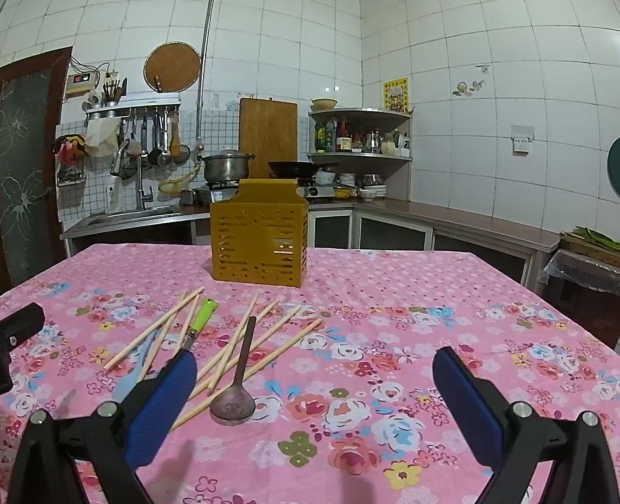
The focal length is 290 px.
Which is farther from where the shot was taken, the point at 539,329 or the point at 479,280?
the point at 479,280

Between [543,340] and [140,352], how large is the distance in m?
0.49

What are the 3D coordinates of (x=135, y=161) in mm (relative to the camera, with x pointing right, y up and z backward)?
(-1003, 533, -1367)

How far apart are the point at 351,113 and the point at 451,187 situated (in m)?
0.84

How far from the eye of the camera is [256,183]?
0.49m

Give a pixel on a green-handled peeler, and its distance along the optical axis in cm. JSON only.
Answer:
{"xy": [201, 315], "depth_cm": 32.8}

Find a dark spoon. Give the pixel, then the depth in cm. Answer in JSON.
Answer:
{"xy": [234, 403], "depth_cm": 19.7}

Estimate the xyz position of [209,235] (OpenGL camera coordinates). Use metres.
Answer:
(-0.466, 0.079, -1.273)

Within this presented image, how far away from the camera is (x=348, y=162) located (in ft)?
6.99

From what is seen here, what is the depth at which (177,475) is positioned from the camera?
0.13 m

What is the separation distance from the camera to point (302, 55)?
1.81 m

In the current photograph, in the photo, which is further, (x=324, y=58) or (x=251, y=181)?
(x=324, y=58)

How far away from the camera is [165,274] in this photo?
1.544 ft

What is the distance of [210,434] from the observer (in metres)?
0.17

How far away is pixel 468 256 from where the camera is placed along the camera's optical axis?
632 mm

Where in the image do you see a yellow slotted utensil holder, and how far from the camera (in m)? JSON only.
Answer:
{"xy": [259, 242], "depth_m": 0.443}

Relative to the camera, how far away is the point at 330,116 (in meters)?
1.91

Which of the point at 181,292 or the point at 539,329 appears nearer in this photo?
the point at 539,329

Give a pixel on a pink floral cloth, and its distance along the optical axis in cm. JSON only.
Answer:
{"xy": [405, 332], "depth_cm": 32.1}

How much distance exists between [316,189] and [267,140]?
0.59 m

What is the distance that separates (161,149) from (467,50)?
6.515ft
